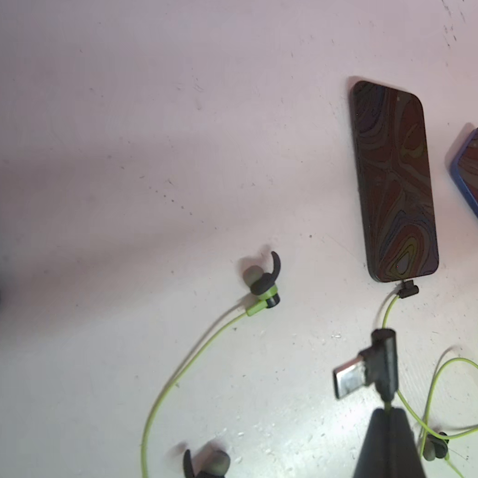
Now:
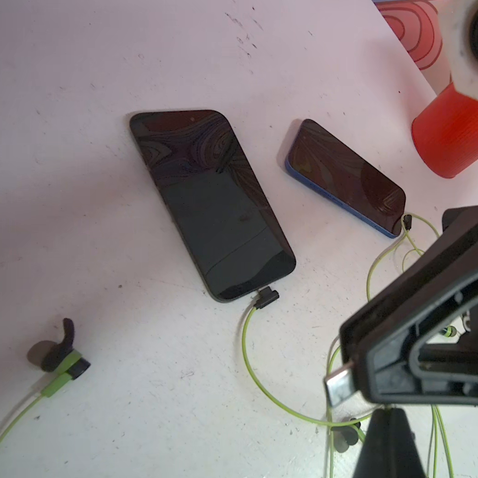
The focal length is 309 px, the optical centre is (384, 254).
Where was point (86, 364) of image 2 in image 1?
[278, 298]
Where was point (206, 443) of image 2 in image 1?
[335, 403]
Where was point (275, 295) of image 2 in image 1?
[415, 290]
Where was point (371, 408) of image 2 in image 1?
[459, 428]
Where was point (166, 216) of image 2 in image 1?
[354, 184]
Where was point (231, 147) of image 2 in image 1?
[417, 135]
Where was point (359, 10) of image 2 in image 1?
out of view
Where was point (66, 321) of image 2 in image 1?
[273, 254]
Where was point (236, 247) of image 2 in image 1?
[398, 232]
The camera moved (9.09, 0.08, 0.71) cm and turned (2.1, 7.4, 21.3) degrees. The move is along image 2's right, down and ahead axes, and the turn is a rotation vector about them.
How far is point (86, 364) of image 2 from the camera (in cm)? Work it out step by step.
Match in image 1: (278, 298)
Lens distortion: small, but non-square pixels can throw off triangulation
Depth ≈ 16.9 cm
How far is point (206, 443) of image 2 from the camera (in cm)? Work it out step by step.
Match in image 1: (335, 403)
Lens distortion: small, but non-square pixels can throw off triangulation
Depth ≈ 19.3 cm
